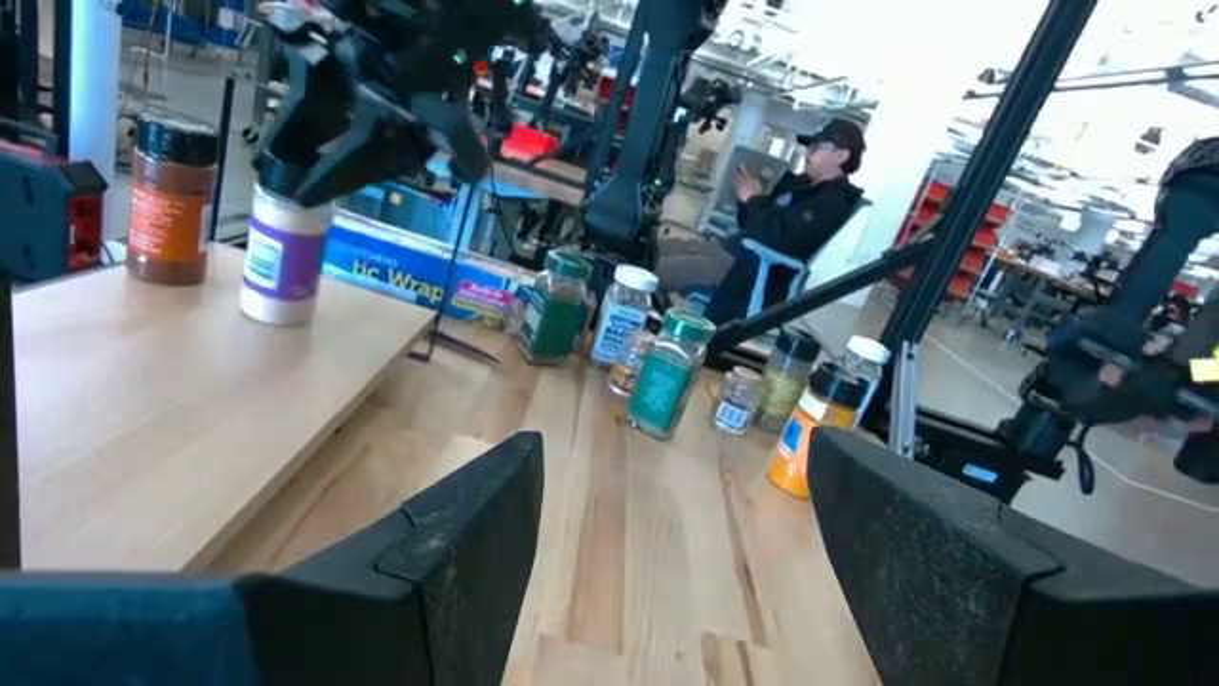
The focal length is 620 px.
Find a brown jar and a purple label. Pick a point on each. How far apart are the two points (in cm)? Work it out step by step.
Brown jar: pixel (176, 143), depth: about 38.1 cm
Purple label: pixel (280, 254), depth: about 39.8 cm
Difference across the image: about 8.8 cm
Depth difference = 39.8 - 38.1 = 1.7 cm
Distance = sqrt(difference across the image^2 + depth difference^2) = sqrt(8.8^2 + 1.7^2) = 9.0 cm
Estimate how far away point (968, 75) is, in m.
3.806
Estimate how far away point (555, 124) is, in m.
2.739
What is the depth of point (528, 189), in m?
2.045
